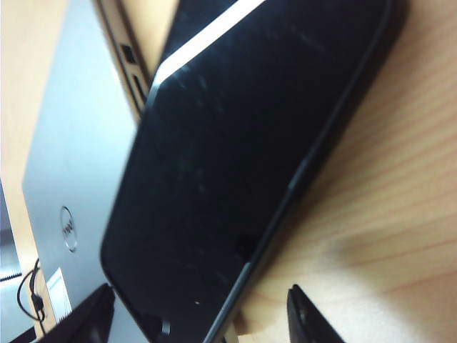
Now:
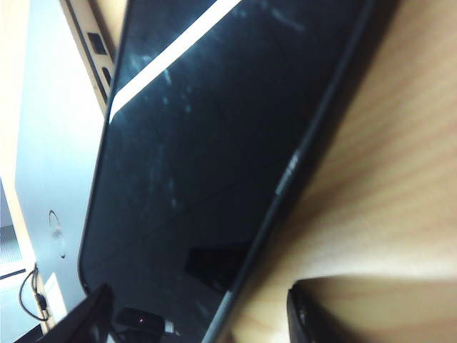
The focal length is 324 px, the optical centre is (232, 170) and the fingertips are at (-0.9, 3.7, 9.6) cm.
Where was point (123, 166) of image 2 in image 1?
[155, 159]
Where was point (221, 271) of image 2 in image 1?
[241, 244]
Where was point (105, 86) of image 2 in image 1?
[134, 91]
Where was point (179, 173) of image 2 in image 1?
[206, 165]
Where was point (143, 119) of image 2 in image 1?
[176, 118]
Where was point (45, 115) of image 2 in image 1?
[68, 117]
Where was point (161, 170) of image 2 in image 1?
[191, 161]
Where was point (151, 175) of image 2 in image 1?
[180, 166]
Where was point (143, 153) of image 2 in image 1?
[174, 148]
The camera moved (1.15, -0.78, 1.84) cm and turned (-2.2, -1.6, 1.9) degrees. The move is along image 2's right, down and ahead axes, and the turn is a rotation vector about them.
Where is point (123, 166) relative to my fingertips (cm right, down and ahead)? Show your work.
Match in image 1: (155, 159)
Lens distortion: small
With the camera's turn undone = (155, 159) rotated by (2.2, 1.6, -1.9) degrees = (164, 149)
Shift in x = 164 - 123 = 41 px
Pixels from centre = 164 - 232 = -68 px
Depth = (focal length * move right - pixels from centre * move ahead) / shift = (324 * 1.15 - (-68) * 1.84) / 41 = (372.6 - (-125.12)) / 41 = 497.72 / 41 = 12.1 cm
Right of the camera = (x - centre x) * depth / focal length = (123 - 232) * 12.1 / 324 = -4.1 cm
Down from the camera = (y - centre y) * depth / focal length = (166 - 170) * 12.1 / 324 = -0.1 cm
Offset = (right, down, depth) - fingertips = (-4.1, -0.1, 12.1) - (-0.9, 3.7, 9.6) = (-3.2, -3.8, 2.5) cm
Between the fingers? no
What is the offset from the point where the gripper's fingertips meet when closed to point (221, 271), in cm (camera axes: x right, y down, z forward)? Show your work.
Match in image 1: (241, 244)
Lens distortion: small
With the camera's turn undone = (241, 244) rotated by (2.2, 1.6, -1.9) degrees = (252, 231)
Shift in y = 231 - 271 = -40 px
Pixels from centre = 231 - 170 = 61 px
Depth = (focal length * move down - pixels from centre * move ahead) / shift = (324 * (-0.78) - 61 * 1.84) / (-40) = (-252.72 - 112.24) / (-40) = -364.96 / (-40) = 9.1 cm
Right of the camera = (x - centre x) * depth / focal length = (221 - 232) * 9.1 / 324 = -0.3 cm
Down from the camera = (y - centre y) * depth / focal length = (271 - 170) * 9.1 / 324 = 2.8 cm
Offset = (right, down, depth) - fingertips = (-0.3, 2.8, 9.1) - (-0.9, 3.7, 9.6) = (0.6, -0.9, -0.5) cm
Between the fingers? yes
